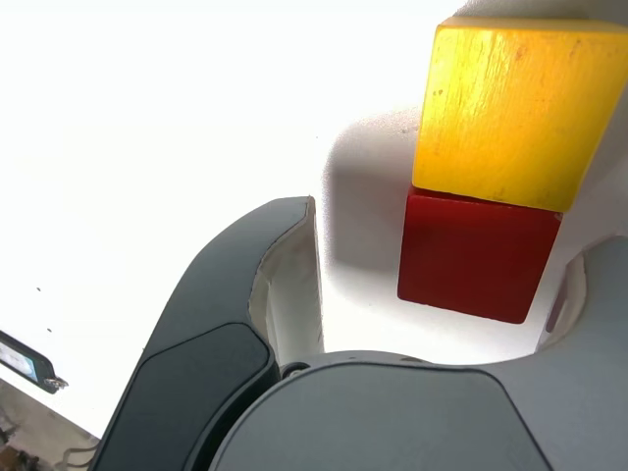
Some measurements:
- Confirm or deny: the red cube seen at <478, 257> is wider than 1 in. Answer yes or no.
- yes
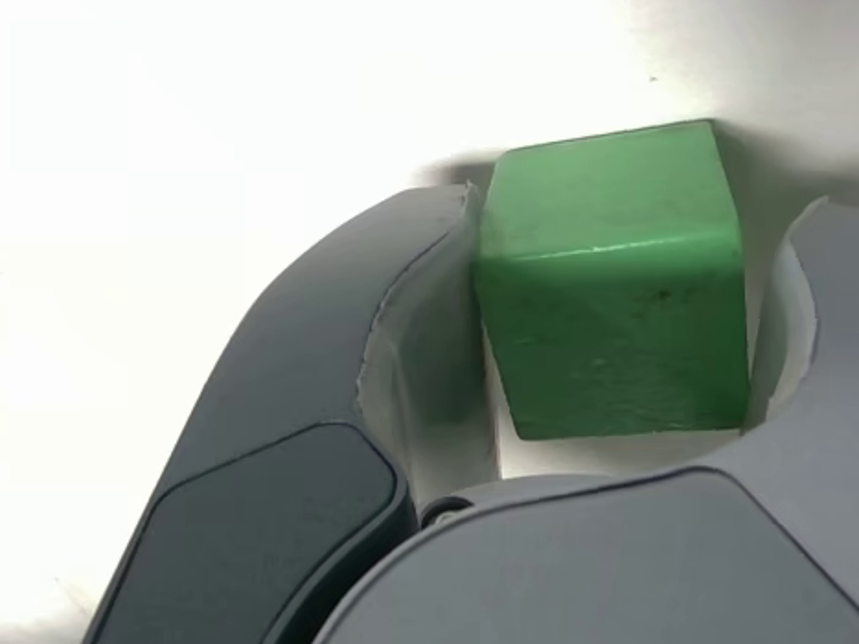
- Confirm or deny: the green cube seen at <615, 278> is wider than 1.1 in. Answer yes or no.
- yes
